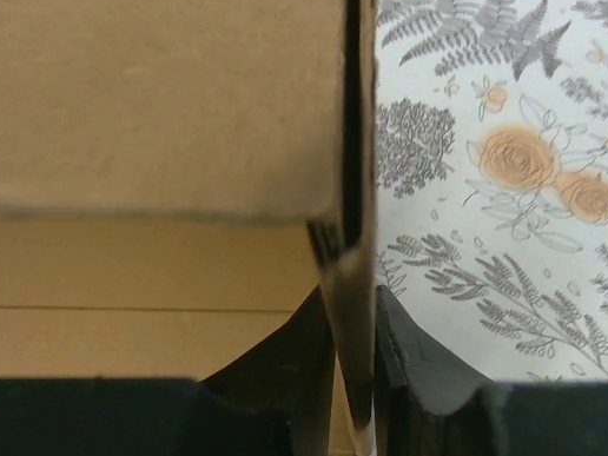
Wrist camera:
pixel <180, 55> depth estimate: 3.2 in
point-to-point distance pixel <501, 174>–pixel <184, 57>: 8.3 in
pixel <582, 107> distance to camera: 10.5 in
Distance (pixel <427, 195>, pixel <180, 55>): 7.5 in
pixel <427, 195> camera depth: 10.0 in
range to pixel <184, 57>: 3.1 in
viewer distance to pixel <111, 8>: 3.3 in
